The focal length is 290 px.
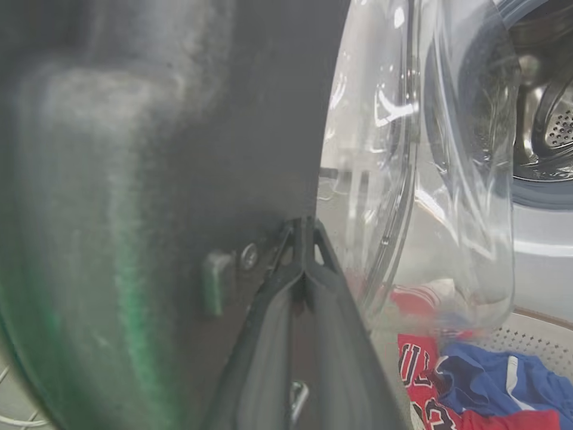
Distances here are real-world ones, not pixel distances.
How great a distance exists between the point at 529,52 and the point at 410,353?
46.4 cm

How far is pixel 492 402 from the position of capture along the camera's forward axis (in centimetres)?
42.0

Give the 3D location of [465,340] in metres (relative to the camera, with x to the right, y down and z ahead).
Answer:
(0.335, 0.237, 0.514)

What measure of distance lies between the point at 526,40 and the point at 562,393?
54.2cm

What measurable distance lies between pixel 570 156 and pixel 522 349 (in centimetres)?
35.2

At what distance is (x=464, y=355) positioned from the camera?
1.411ft

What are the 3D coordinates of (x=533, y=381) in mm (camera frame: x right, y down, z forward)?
(405, 277, 431)

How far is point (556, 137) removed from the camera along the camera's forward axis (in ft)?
1.310

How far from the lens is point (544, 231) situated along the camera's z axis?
446 millimetres

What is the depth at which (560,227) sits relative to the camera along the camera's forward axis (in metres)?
0.431

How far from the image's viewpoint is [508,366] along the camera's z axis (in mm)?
466

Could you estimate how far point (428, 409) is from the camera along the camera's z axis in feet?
1.158

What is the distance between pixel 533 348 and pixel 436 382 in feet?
0.813

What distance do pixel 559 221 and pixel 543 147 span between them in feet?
0.418

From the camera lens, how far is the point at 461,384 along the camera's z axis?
412 millimetres

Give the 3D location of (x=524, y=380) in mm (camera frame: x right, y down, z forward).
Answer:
(395, 278, 438)

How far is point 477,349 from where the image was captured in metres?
0.521
